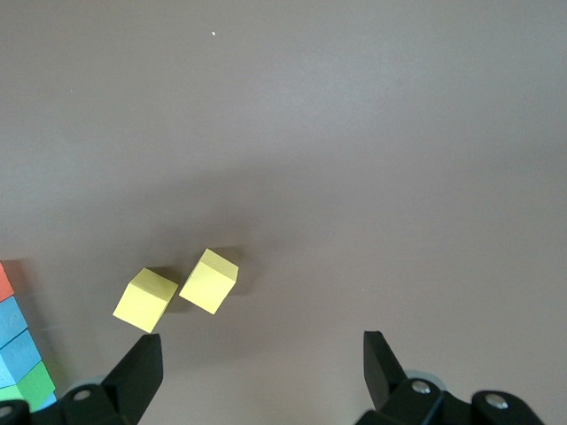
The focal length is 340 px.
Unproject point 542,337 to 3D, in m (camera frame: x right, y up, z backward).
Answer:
(0.455, -0.220, -0.601)

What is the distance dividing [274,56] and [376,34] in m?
0.15

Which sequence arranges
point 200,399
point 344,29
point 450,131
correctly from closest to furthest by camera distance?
1. point 344,29
2. point 450,131
3. point 200,399

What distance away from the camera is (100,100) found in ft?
1.62

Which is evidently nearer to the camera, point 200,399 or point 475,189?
point 475,189

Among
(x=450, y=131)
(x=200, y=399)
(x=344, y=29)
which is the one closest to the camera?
(x=344, y=29)

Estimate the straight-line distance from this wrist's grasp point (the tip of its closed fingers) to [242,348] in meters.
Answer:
0.47

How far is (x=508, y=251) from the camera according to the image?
562 millimetres

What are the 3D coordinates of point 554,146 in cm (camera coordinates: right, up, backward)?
(41.4, 10.4, -52.3)

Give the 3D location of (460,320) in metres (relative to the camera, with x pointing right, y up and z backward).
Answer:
(0.303, -0.184, -0.590)

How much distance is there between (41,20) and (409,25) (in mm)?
512

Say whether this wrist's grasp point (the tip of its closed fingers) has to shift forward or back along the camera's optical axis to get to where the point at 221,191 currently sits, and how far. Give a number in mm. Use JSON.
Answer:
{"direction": "forward", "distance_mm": 365}

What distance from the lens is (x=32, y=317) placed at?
0.57 meters

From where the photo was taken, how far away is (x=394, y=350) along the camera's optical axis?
0.60 m

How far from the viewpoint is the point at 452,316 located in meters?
0.59

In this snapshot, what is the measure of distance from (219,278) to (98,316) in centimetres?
24.4

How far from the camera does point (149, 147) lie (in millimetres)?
511

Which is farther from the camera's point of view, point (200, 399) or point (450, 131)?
point (200, 399)

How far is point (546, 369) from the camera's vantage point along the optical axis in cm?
61.7

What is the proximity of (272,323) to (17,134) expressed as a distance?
48.9 centimetres

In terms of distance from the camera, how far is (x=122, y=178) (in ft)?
1.71

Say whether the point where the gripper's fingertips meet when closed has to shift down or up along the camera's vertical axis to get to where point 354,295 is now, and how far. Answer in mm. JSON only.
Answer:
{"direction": "down", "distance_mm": 77}

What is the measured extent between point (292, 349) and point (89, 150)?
0.46m

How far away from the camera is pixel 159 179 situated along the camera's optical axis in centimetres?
52.2

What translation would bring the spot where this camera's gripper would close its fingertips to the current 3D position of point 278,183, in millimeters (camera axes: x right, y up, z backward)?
(0, 106, -364)

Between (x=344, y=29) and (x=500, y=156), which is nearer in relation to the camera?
(x=344, y=29)

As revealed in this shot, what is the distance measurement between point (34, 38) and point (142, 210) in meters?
0.28
